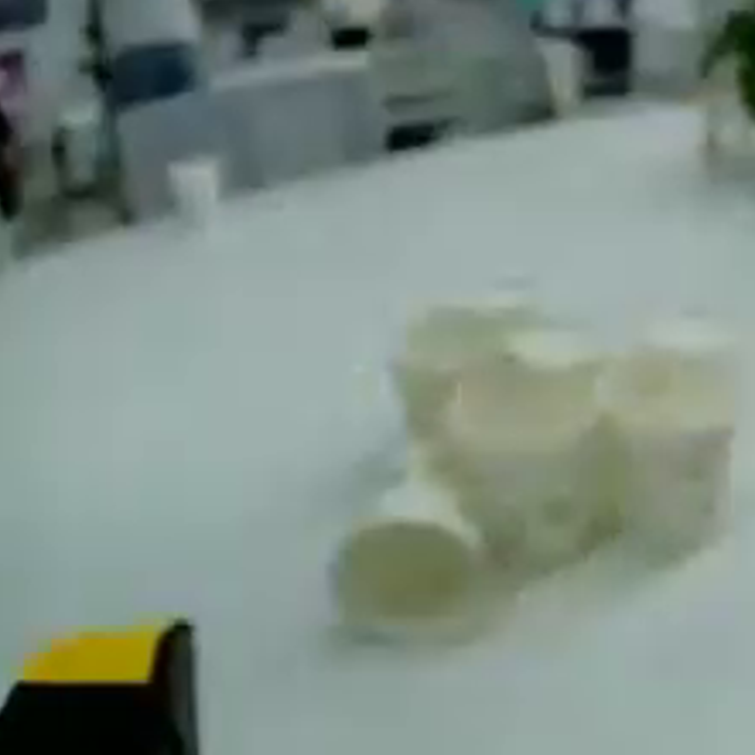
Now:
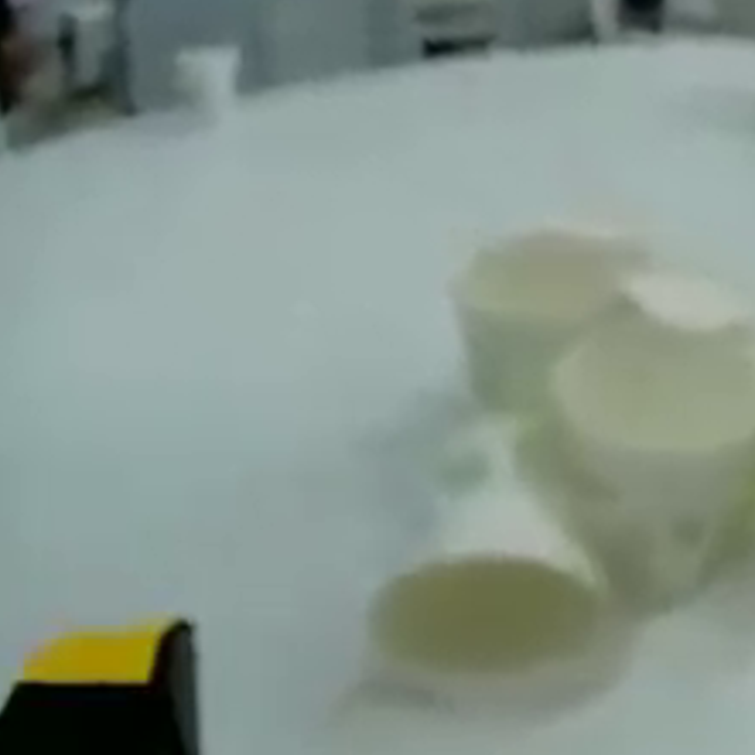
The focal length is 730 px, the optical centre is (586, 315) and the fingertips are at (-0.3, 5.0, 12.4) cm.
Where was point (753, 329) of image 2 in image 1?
[602, 364]
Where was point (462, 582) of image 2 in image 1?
[387, 541]
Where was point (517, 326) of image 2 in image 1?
[427, 378]
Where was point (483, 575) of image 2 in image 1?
[400, 536]
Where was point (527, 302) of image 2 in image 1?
[432, 361]
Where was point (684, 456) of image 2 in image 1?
[533, 454]
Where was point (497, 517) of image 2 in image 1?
[406, 500]
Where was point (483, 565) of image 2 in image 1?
[398, 527]
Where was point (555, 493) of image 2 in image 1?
[453, 489]
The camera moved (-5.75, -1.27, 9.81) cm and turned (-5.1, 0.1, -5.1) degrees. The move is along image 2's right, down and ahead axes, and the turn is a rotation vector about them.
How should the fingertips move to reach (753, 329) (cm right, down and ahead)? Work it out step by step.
In image 1: (602, 364)
Lens distortion: small
With the camera's turn undone = (602, 364) rotated by (5.1, -0.1, 5.1) degrees = (599, 300)
Disparity in x = 599 - 753 = -154 px
Pixels from centre = 599 - 586 = 13 px
Depth = (focal length * move right - pixels from centre * move ahead) / disparity = (730 * (-5.75) - 13 * 9.81) / (-154) = (-4197.5 - 127.53) / (-154) = -4325.03 / (-154) = 28.1 cm
Right of the camera = (x - centre x) * depth / focal length = (753 - 586) * 28.1 / 730 = 6.4 cm
Down from the camera = (y - centre y) * depth / focal length = (329 - 315) * 28.1 / 730 = 0.5 cm
From the fingertips = (right, down, depth) - fingertips = (6.4, 0.5, 28.1) - (-0.3, 5.0, 12.4) = (6.7, -4.5, 15.7) cm
Between the fingers? no
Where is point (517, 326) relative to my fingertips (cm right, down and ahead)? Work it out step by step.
In image 1: (427, 378)
Lens distortion: small
With the camera's turn undone = (427, 378) rotated by (5.1, -0.1, 5.1) degrees = (424, 299)
Disparity in x = 424 - 517 = -93 px
Pixels from centre = 424 - 586 = -162 px
Depth = (focal length * move right - pixels from centre * move ahead) / disparity = (730 * (-5.75) - (-162) * 9.81) / (-93) = (-4197.5 - (-1589.22)) / (-93) = -2608.28 / (-93) = 28.0 cm
Right of the camera = (x - centre x) * depth / focal length = (517 - 586) * 28.0 / 730 = -2.6 cm
Down from the camera = (y - centre y) * depth / focal length = (326 - 315) * 28.0 / 730 = 0.4 cm
From the fingertips = (right, down, depth) - fingertips = (-2.6, 0.4, 28.0) - (-0.3, 5.0, 12.4) = (-2.3, -4.6, 15.6) cm
Between the fingers? no
